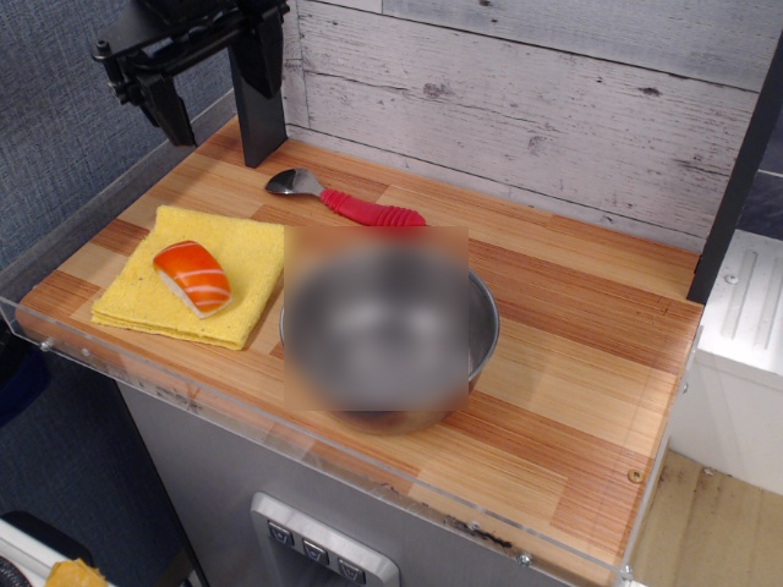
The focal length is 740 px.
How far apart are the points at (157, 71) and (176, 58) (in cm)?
1.6
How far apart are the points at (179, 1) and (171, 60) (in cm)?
3.2
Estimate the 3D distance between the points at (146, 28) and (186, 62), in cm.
2.7
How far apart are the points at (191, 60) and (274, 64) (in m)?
0.046
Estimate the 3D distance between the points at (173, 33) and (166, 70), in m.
0.022
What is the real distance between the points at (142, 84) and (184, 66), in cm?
2.8
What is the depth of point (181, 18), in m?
0.336
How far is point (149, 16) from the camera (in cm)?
34.4
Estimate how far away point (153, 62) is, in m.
0.353
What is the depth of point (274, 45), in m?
0.381
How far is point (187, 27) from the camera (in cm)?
34.1
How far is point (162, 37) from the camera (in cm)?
33.7
